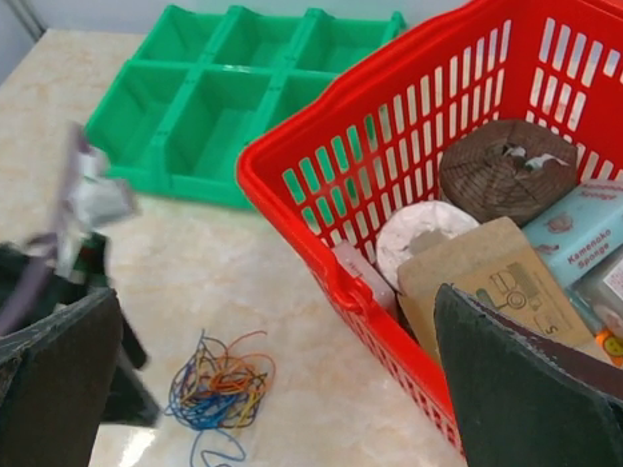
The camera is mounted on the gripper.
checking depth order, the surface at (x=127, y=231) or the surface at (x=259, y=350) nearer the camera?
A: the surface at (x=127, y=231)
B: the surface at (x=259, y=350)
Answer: B
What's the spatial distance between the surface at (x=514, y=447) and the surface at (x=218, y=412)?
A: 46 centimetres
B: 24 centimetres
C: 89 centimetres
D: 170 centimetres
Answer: A
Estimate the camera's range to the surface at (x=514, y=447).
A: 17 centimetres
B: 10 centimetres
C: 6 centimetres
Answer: B
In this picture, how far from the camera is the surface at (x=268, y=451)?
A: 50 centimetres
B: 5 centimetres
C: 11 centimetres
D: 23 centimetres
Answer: A
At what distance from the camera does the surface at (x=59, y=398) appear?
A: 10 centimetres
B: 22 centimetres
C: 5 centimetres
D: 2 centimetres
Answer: A
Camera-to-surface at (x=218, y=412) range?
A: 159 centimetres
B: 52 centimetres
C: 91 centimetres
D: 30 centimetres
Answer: B
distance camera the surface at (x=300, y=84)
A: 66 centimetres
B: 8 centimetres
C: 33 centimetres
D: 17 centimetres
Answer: A
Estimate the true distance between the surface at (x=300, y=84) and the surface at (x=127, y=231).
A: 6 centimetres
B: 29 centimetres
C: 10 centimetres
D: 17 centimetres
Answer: B
